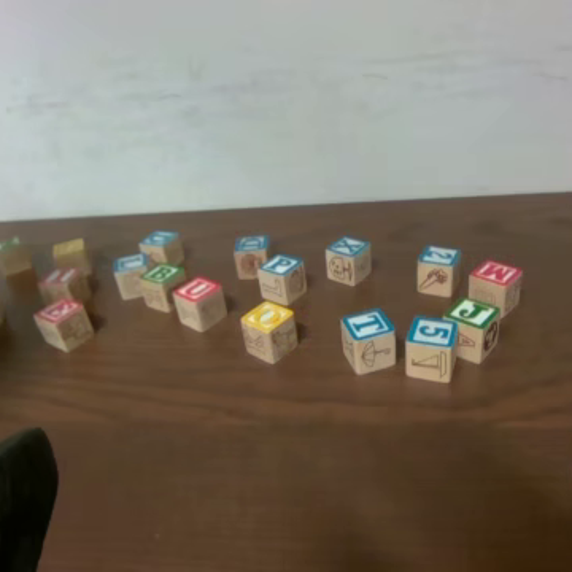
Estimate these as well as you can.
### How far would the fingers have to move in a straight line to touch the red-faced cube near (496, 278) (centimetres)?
~32.8 cm

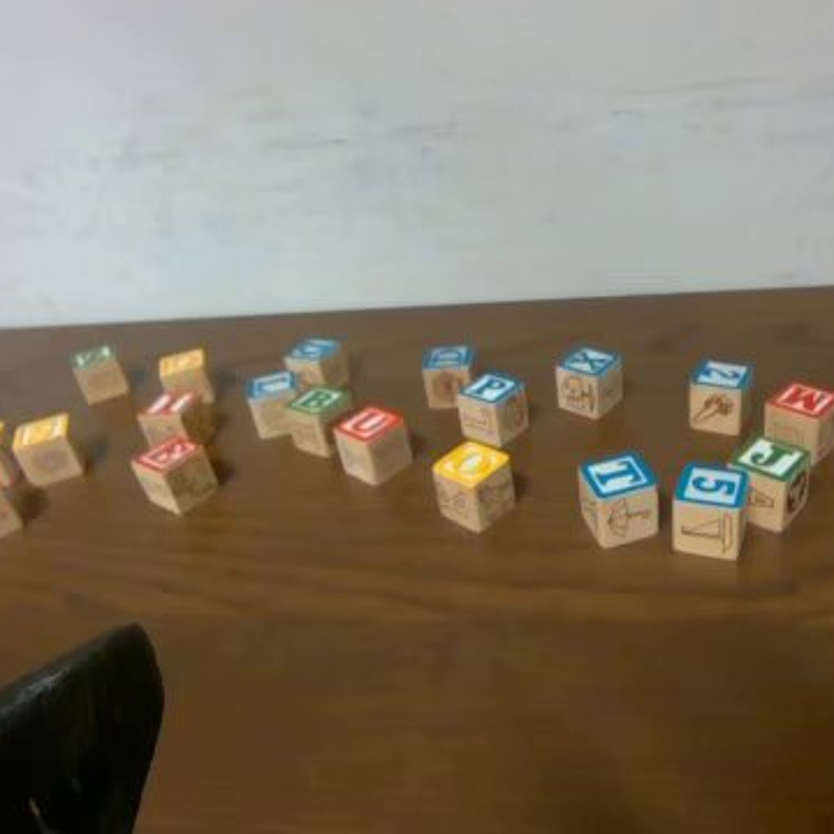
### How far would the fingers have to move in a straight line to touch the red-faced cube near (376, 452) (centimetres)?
~33.0 cm

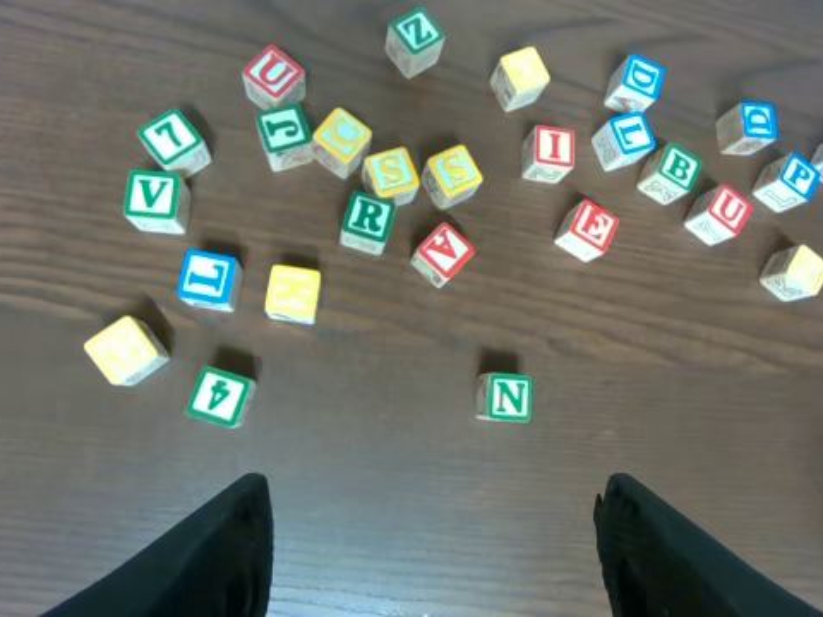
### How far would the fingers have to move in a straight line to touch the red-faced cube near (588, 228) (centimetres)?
~33.1 cm

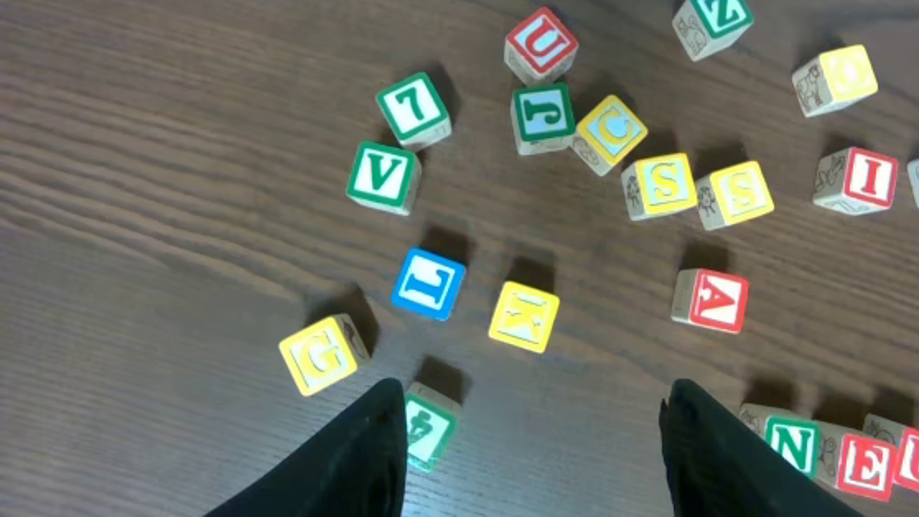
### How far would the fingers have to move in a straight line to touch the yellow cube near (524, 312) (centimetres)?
~17.9 cm

